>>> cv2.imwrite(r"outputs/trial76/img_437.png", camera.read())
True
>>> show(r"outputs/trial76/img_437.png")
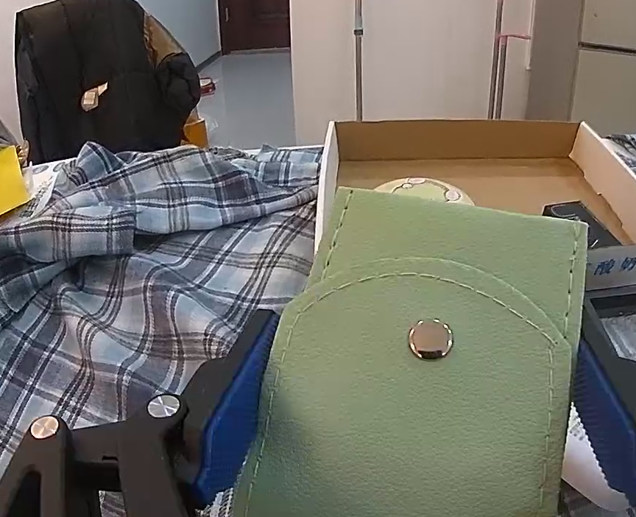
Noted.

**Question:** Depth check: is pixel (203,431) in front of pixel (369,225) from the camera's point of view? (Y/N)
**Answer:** Y

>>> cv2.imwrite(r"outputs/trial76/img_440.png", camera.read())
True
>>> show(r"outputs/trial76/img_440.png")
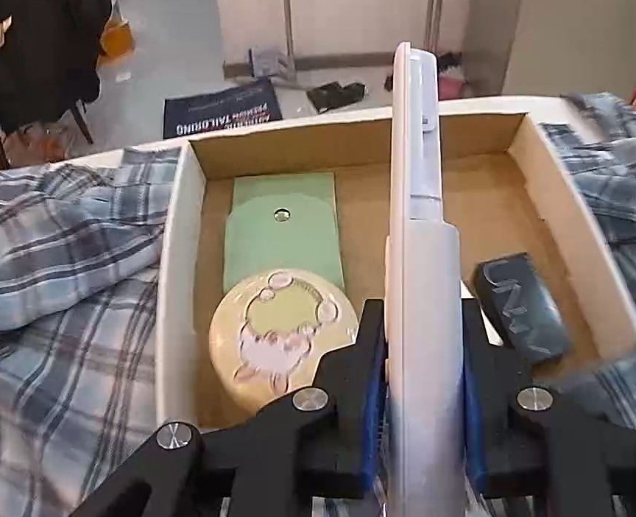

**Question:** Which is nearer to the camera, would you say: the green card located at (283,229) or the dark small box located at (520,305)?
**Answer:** The closer one is the dark small box.

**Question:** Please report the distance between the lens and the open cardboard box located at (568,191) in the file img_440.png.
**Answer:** About 24.4 cm from the camera.

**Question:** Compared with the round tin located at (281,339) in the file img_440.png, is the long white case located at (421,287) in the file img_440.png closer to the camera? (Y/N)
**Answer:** Y

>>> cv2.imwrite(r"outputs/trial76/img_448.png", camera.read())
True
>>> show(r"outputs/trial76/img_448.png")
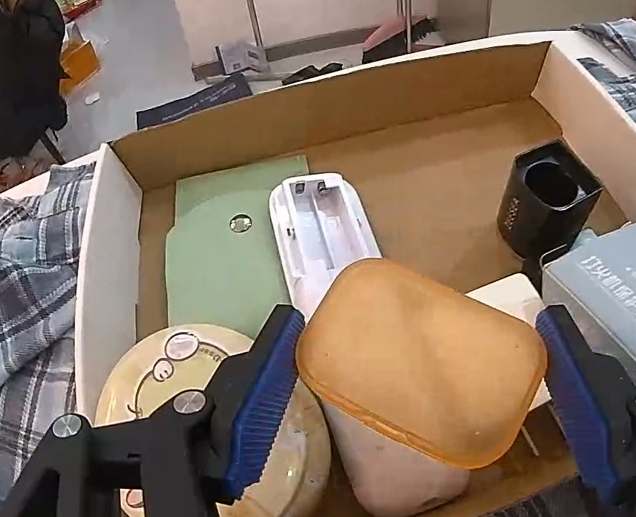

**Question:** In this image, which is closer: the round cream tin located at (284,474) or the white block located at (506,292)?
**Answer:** The round cream tin is closer to the camera.

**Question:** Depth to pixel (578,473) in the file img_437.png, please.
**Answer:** Approximately 13.7 cm.

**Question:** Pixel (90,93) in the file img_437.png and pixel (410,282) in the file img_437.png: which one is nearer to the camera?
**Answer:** pixel (410,282) in the file img_437.png

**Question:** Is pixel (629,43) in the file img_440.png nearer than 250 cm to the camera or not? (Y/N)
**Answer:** Y

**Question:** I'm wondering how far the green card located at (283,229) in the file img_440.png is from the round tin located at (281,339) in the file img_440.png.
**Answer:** They're about 9.7 cm apart.

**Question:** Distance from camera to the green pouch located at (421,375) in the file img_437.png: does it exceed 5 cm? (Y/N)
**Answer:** Y

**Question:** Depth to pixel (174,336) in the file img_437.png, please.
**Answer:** That's 25.2 cm.

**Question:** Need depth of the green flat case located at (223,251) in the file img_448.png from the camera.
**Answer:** It's roughly 19.5 cm from the lens.

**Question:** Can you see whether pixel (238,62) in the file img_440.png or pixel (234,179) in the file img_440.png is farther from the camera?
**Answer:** That's pixel (238,62) in the file img_440.png.

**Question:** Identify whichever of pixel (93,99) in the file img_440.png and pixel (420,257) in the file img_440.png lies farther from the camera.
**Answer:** Pixel (93,99) in the file img_440.png is farther.

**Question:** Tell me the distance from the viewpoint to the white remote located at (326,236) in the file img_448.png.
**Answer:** 18.3 cm from the camera.

